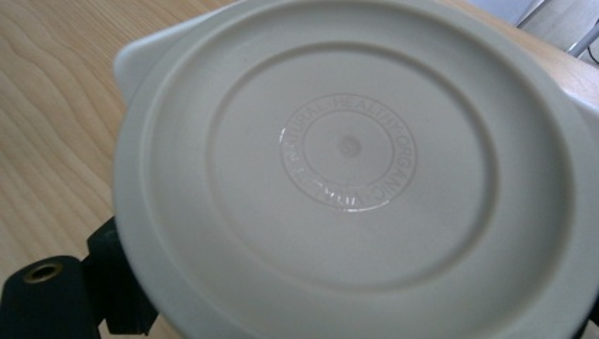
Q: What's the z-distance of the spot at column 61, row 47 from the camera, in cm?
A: The spot at column 61, row 47 sits about 23.3cm away.
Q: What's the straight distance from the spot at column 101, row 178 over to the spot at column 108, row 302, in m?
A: Around 0.138m, point to point.
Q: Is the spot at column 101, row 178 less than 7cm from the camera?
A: No
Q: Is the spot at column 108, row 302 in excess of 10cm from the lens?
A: No
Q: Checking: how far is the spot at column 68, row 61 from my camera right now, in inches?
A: Close to 8.9in.
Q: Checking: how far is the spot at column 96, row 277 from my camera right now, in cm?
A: That's 6.2cm.
